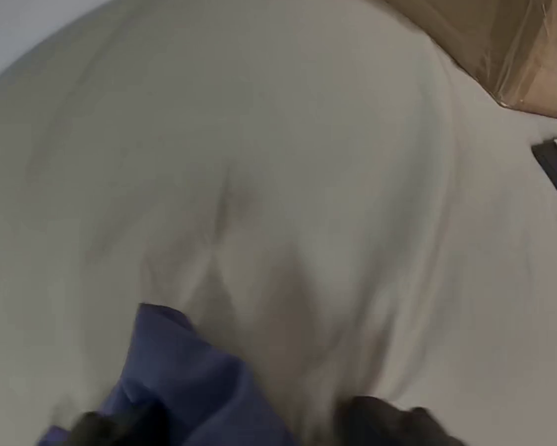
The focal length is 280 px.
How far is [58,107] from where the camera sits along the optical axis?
209 millimetres

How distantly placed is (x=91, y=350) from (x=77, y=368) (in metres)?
0.013

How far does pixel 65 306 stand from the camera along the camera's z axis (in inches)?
4.52

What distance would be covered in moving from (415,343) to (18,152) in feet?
1.110

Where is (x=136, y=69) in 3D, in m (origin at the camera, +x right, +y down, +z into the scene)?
(-0.119, -0.143, 0.211)

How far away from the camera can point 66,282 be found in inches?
4.77

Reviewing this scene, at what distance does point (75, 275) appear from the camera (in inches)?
4.83

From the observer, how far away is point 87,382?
3.79 inches

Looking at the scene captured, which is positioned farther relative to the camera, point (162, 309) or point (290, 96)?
point (290, 96)

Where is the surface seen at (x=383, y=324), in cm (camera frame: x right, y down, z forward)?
(4.3, 3.9, 10.3)

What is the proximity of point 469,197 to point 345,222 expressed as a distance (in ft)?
0.239

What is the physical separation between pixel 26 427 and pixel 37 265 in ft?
0.323

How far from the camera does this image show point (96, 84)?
8.41 inches

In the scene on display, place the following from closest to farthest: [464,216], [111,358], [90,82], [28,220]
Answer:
[111,358] → [464,216] → [28,220] → [90,82]

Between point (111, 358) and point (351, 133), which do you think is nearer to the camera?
point (111, 358)

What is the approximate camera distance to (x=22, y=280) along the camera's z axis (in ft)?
0.410

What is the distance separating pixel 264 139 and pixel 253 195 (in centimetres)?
3.7

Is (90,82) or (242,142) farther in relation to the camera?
(90,82)

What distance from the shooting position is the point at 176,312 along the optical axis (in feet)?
0.358

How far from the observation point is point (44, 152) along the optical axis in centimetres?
17.9

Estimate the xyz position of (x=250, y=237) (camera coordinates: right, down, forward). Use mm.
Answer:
(-12, 6, 124)

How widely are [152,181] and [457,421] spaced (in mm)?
188

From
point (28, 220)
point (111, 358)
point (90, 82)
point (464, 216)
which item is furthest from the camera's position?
point (90, 82)
